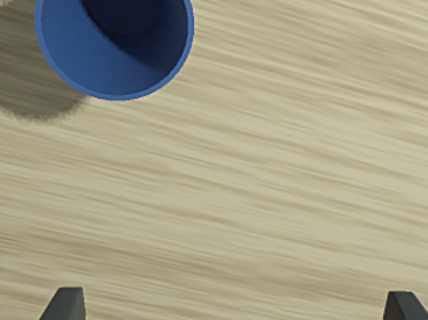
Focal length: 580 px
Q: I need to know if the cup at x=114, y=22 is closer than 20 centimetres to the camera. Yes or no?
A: No
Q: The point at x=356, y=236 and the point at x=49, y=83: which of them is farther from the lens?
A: The point at x=356, y=236
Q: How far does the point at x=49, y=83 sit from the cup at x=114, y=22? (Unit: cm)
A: Roughly 6.2 centimetres
